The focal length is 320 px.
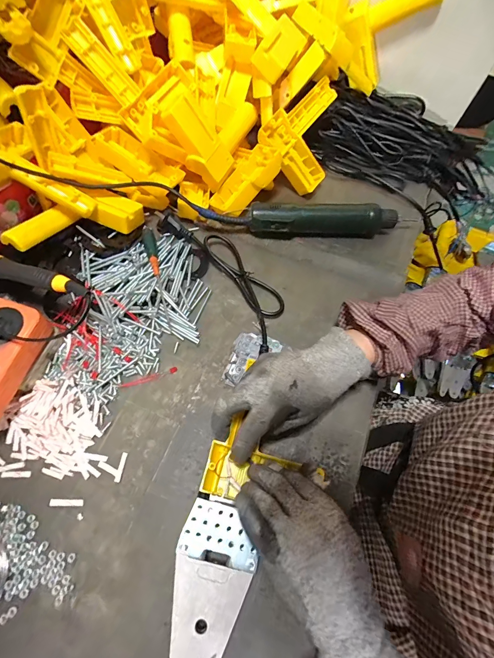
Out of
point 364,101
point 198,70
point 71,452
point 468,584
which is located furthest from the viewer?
point 364,101

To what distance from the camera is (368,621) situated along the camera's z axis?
0.233 m

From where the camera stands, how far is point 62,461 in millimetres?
329

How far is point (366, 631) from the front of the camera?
0.231 m

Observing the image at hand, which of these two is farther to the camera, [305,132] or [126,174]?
[305,132]

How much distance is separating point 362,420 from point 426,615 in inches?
7.17

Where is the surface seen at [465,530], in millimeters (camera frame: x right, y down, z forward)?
(161, 149, 236)

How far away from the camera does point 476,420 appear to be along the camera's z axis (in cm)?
28.0

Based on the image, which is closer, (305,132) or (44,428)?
(44,428)

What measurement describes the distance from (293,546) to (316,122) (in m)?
0.575

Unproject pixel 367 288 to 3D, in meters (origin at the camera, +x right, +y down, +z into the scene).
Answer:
(0.162, -0.055, 0.431)

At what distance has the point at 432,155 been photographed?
20.39 inches

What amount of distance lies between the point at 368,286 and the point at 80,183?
393 mm

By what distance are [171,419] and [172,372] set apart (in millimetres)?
55

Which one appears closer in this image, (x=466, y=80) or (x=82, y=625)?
(x=82, y=625)

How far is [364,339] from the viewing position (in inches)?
13.48

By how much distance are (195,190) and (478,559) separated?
517 mm

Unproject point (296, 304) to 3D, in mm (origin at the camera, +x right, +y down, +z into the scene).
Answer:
(67, -34, 432)

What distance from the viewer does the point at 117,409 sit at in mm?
357

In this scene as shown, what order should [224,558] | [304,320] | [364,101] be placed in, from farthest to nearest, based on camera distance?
[364,101] → [304,320] → [224,558]

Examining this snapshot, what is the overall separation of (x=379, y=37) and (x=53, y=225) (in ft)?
1.866

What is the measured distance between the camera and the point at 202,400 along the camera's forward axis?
0.369 metres

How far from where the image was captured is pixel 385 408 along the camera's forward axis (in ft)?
1.787
